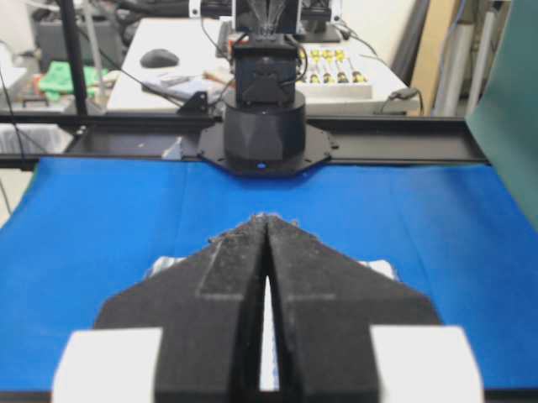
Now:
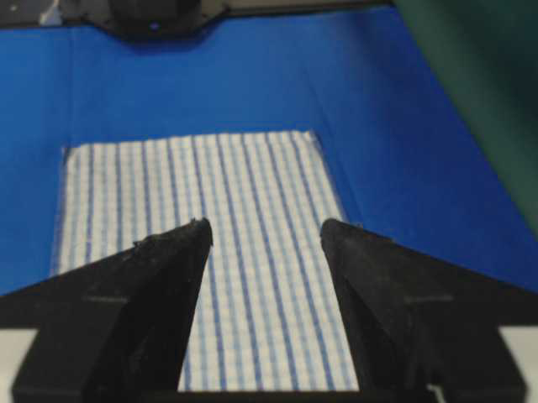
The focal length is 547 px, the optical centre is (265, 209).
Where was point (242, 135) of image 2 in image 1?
hidden
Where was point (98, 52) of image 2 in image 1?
[208, 184]
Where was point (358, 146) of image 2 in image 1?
[452, 285]
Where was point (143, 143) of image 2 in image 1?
hidden
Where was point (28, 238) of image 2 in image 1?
hidden
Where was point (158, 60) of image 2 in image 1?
[261, 194]
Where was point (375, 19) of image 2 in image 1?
[471, 175]
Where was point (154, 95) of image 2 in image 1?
hidden
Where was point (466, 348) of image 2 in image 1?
on the gripper
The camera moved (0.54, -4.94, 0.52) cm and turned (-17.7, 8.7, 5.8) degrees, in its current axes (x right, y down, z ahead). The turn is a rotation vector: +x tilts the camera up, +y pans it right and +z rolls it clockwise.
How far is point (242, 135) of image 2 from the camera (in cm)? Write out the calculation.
In image 1: hidden, so can't triangulate
Estimated depth ≈ 59.7 cm
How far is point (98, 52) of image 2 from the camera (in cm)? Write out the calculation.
In image 1: (208, 184)
Lens distortion: small
Without the rotation = (208, 184) rotated by (17.7, -8.7, -5.8) degrees = (103, 14)
Disparity in y = 14 - 52 = -38 px
Pixels from centre = 14 - 209 = -195 px
Depth = (focal length × move down - pixels from centre × move ahead) / disparity = (547 × (-4.94) - (-195) × 0.52) / (-38) = (-2702.18 - (-101.4)) / (-38) = -2600.78 / (-38) = 68.4 cm
